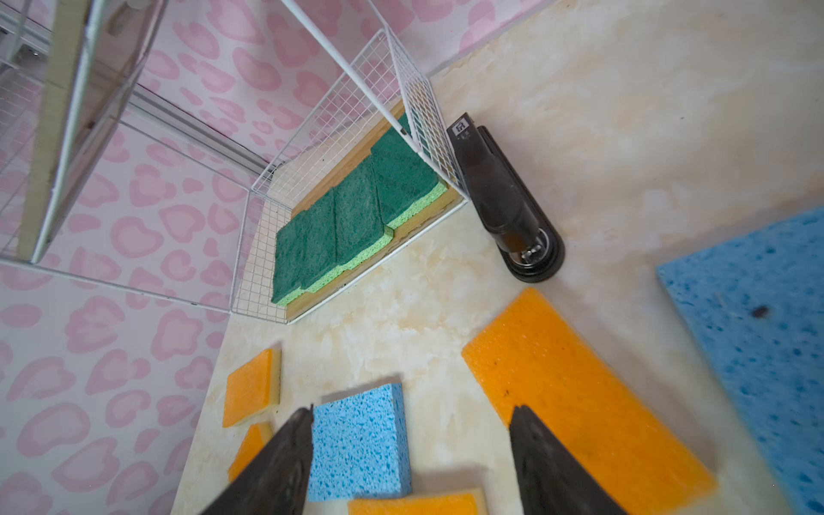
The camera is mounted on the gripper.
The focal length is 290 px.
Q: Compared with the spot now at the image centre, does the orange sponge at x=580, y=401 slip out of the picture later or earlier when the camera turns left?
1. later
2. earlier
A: 2. earlier
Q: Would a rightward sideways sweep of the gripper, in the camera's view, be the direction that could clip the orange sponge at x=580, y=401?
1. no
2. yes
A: 2. yes
